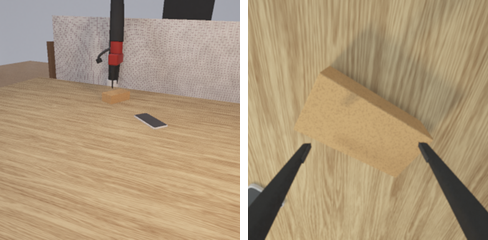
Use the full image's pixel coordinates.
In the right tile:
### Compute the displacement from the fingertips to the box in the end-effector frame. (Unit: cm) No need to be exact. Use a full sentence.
The displacement from the fingertips to the box in the end-effector frame is 0 cm left, 0 cm up and 3 cm forward.

